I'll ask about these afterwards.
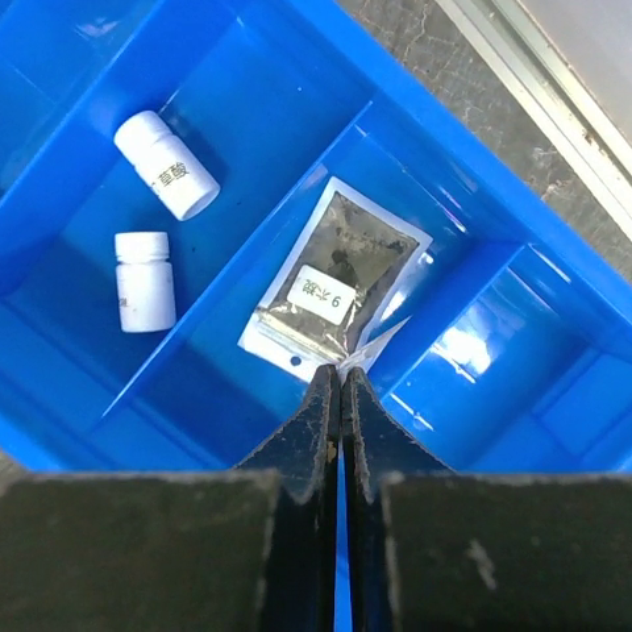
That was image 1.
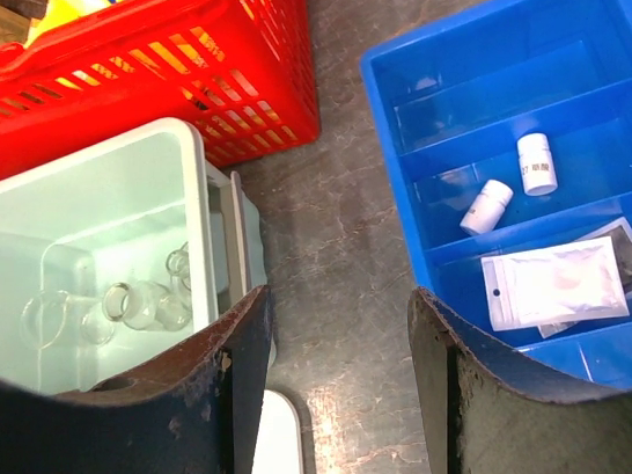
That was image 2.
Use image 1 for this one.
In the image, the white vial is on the left.
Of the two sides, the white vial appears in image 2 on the right.
